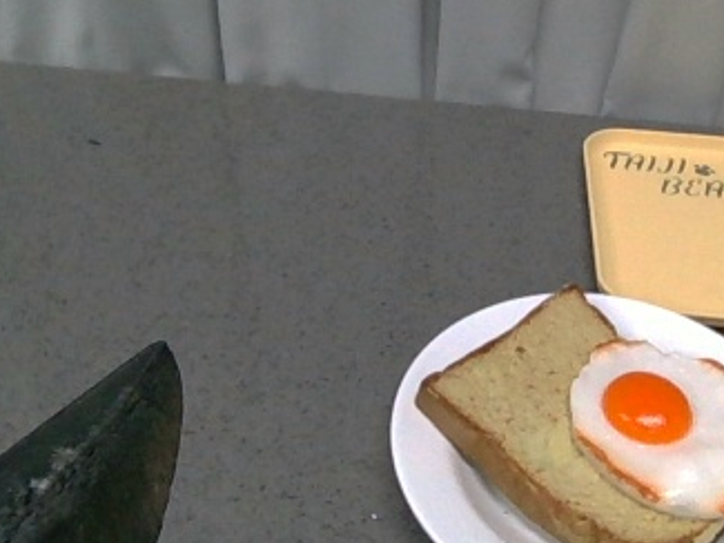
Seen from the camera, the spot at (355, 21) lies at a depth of 72.9 centimeters.
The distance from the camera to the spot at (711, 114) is 71.5 centimeters.
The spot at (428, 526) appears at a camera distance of 38.7 centimeters.
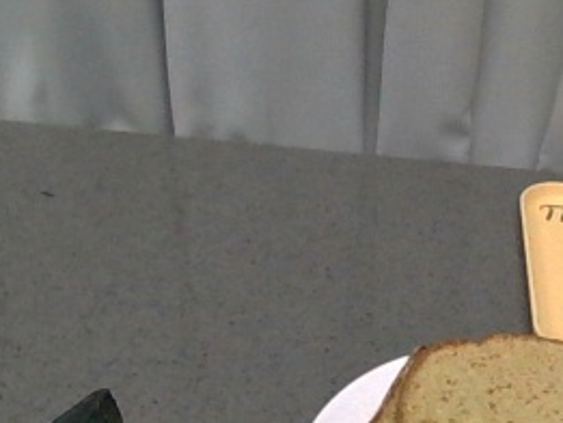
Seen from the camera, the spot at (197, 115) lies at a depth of 79.1 centimeters.
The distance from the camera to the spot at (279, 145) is 78.9 centimeters.
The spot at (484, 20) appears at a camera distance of 69.7 centimeters.
